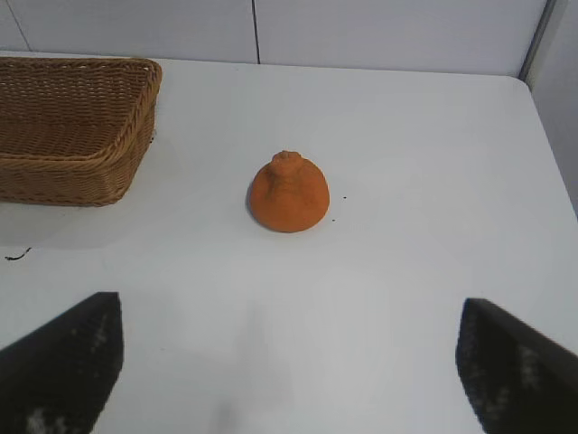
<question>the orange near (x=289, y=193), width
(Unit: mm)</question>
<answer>83 mm</answer>
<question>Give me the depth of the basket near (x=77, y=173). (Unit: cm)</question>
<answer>43.2 cm</answer>
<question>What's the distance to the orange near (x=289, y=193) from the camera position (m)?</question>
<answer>0.448 m</answer>
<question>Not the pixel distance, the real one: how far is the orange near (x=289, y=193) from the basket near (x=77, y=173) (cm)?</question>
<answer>19.8 cm</answer>
